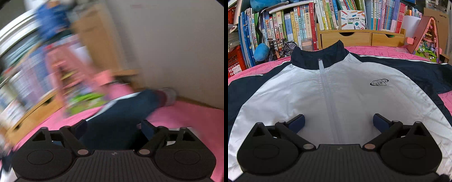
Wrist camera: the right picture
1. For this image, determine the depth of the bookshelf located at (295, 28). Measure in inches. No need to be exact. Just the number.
15
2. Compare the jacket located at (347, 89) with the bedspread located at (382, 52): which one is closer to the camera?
jacket
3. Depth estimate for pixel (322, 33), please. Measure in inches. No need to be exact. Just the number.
15
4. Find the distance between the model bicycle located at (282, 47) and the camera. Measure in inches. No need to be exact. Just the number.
15
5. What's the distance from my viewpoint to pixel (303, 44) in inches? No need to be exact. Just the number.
15
